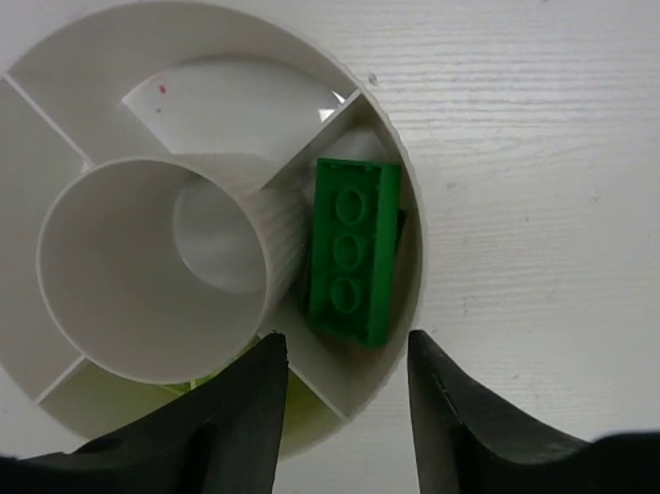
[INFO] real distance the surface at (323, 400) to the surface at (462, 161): 13.4 cm
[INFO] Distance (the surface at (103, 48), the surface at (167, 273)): 8.3 cm
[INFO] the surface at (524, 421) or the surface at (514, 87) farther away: the surface at (514, 87)
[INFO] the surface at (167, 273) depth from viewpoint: 20.9 cm
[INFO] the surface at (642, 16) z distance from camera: 22.8 cm
